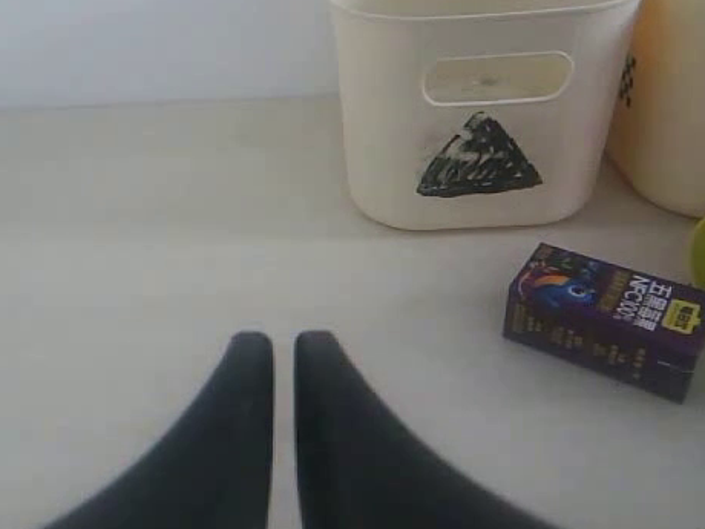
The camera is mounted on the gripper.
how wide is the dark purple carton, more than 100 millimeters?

No.

